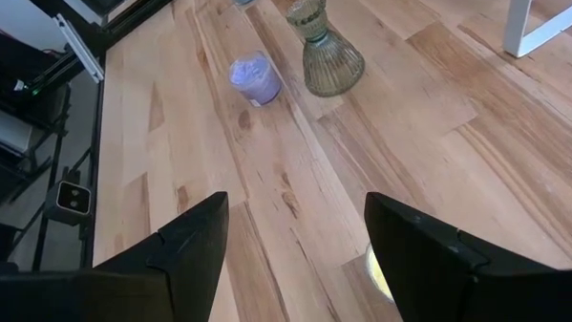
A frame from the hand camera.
### Determine how far the end effector tips are from the white stand at (520, 44).
0.26 m

